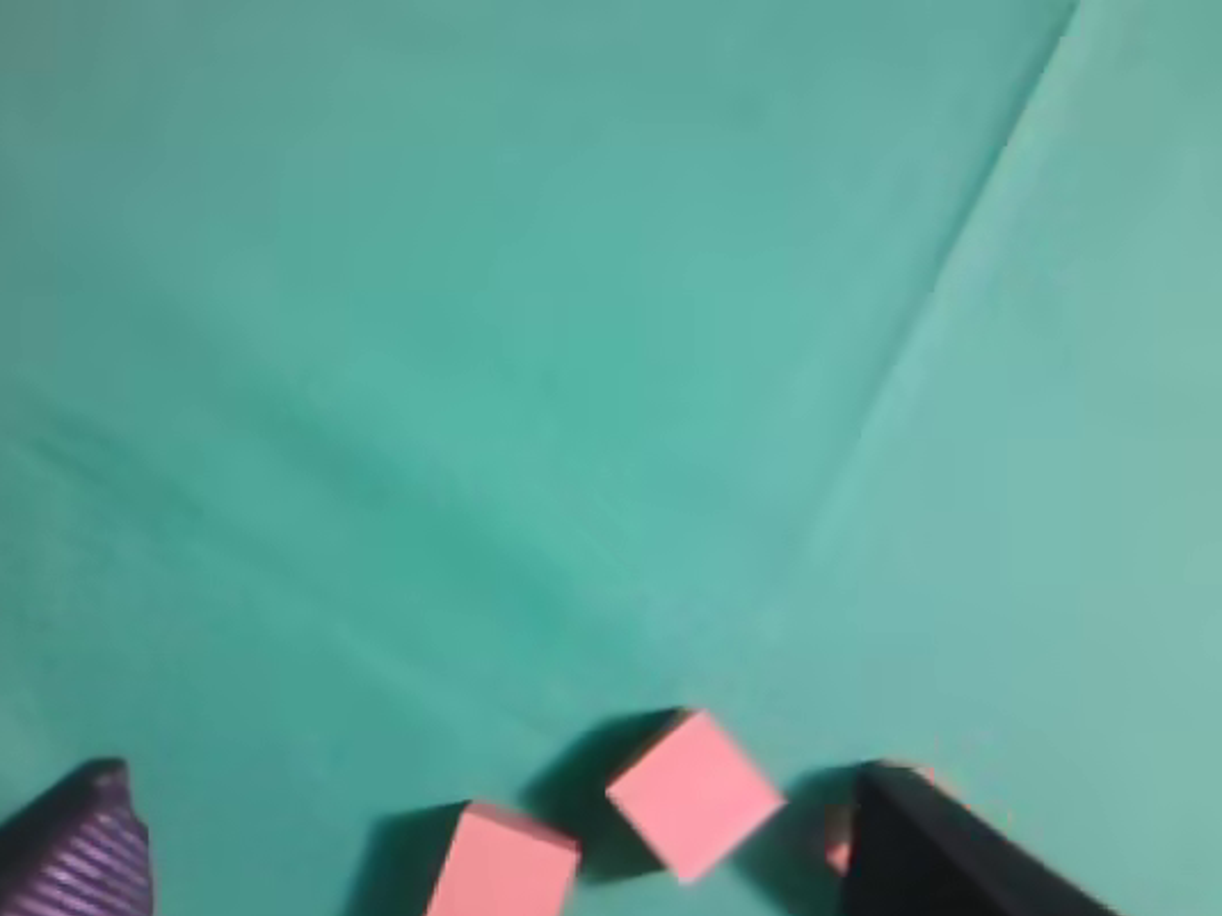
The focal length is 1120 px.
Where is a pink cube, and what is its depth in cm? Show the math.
Location: (508, 873)
Endpoints: (445, 866), (561, 907)
Apparent size = √((561 − 445)² + (907 − 866)²) = 123 px
Physical size ≈ 3.1 cm
Distance = focal length × physical size ÷ apparent size = 1120 × 3.1 ÷ 123 = 28.2 cm
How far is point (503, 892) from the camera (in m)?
0.287
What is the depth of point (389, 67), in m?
0.376
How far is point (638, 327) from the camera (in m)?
0.342
